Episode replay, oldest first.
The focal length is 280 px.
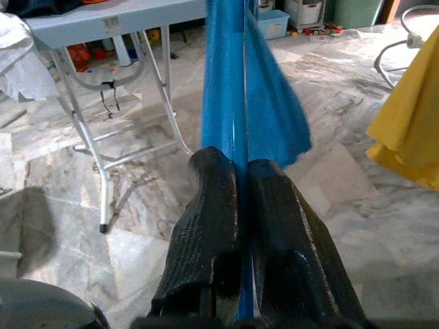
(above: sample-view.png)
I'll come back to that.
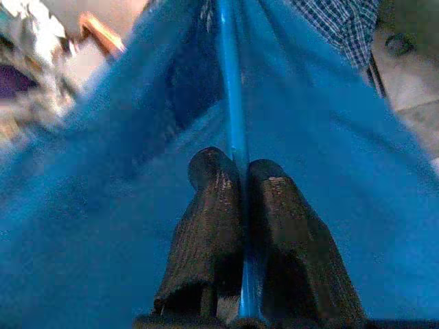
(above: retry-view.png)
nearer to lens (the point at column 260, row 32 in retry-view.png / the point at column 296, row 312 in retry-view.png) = the point at column 296, row 312 in retry-view.png
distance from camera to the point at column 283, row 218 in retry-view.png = 6.5 cm
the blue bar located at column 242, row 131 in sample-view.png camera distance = 10.4 cm
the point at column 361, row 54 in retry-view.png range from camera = 64.7 cm
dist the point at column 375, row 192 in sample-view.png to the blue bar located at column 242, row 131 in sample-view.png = 112.8 cm
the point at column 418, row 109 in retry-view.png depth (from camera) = 100.1 cm
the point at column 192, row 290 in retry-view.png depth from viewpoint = 5.5 cm
